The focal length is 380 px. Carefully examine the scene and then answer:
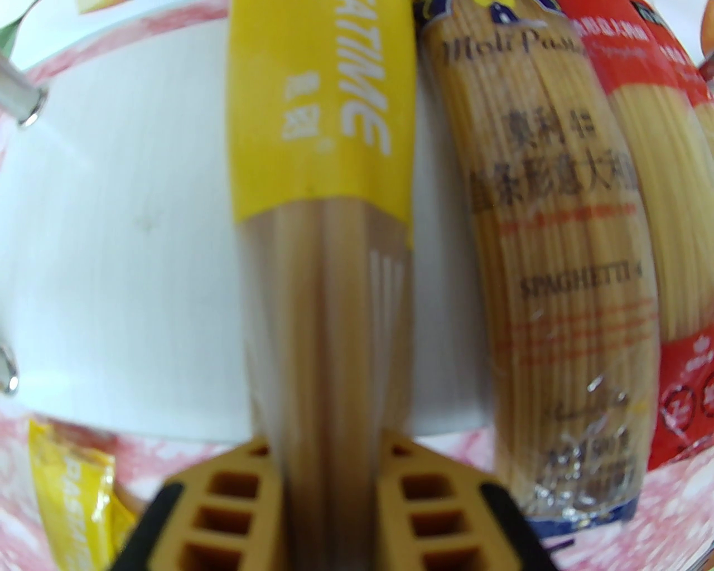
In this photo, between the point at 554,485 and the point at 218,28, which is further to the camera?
the point at 218,28

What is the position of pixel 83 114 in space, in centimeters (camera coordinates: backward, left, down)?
(-14.7, 13.2, -8.2)

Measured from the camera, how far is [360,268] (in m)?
0.075

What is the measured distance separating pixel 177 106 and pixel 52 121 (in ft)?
0.298

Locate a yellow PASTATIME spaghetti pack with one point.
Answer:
[323, 140]

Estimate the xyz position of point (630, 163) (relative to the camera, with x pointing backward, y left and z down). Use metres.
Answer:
(-0.091, -0.102, -0.037)

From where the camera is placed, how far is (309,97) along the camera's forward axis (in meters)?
0.082

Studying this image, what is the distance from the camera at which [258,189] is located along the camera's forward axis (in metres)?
0.085

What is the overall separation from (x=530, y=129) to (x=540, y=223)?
0.106ft

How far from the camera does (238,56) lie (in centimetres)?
9.3

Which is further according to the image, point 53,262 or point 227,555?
point 53,262

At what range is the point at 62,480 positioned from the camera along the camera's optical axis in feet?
0.513

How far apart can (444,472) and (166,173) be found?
144 mm

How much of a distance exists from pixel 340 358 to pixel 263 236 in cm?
3.1

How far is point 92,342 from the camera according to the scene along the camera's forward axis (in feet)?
0.433

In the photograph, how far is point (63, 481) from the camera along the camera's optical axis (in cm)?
15.6

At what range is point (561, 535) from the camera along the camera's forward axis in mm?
87

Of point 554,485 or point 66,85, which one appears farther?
point 66,85

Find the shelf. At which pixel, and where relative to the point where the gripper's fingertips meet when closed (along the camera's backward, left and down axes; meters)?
(111, 251), offset (-0.047, 0.097, -0.057)
